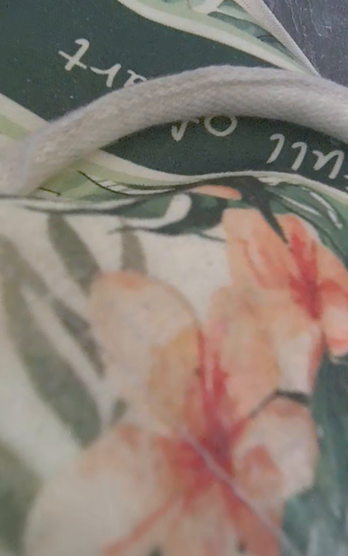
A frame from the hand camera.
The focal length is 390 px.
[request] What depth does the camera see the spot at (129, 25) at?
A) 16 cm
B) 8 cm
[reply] A
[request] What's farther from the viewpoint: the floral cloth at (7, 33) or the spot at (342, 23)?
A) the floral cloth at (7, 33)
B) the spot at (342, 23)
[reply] B
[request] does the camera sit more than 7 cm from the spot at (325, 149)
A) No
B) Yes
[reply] B
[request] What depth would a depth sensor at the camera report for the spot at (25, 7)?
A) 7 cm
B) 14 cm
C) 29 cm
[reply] B
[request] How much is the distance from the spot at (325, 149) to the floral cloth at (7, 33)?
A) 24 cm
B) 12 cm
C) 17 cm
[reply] B
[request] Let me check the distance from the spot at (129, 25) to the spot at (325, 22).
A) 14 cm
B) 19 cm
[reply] B
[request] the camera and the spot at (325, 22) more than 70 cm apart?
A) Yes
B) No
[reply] B
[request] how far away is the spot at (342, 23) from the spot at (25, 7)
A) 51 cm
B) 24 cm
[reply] B
